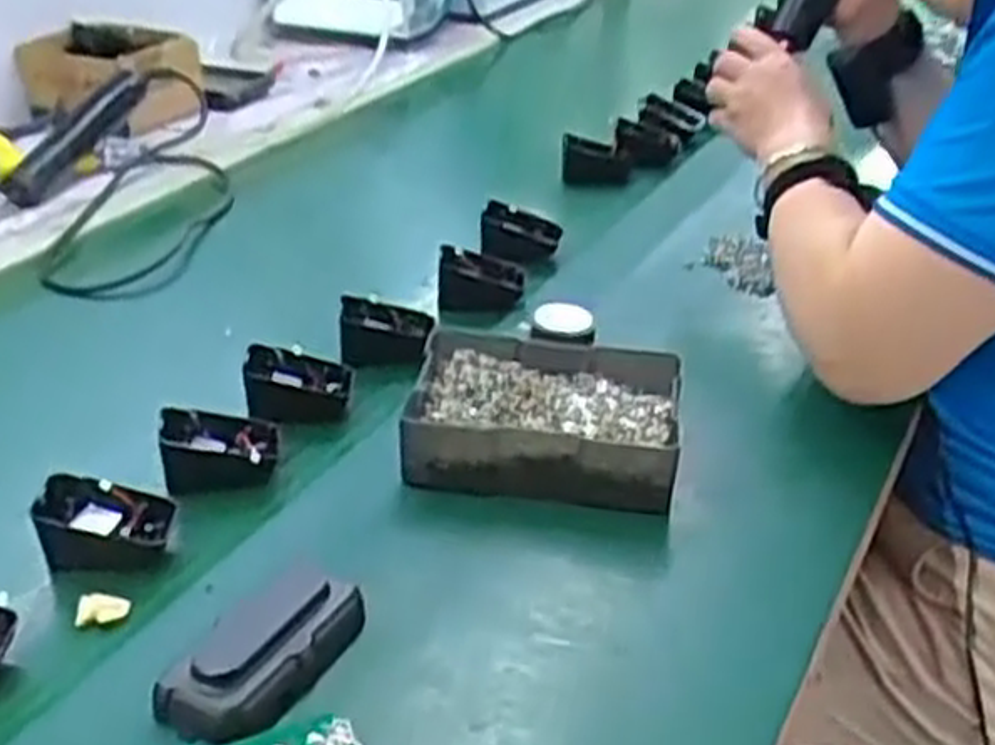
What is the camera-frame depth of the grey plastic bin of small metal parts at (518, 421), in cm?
72.5
